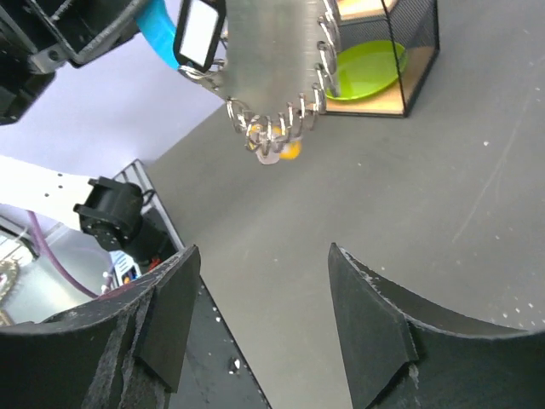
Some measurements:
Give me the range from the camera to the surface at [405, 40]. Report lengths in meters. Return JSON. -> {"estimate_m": 0.523}
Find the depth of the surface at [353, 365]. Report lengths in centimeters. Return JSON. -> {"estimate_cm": 10.7}
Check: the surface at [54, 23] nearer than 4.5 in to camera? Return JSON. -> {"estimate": false}
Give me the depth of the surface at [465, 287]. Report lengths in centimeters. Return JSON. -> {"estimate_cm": 33.6}
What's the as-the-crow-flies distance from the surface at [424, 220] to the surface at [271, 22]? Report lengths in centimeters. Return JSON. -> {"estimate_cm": 32.8}
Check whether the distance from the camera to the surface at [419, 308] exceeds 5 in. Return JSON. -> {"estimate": false}
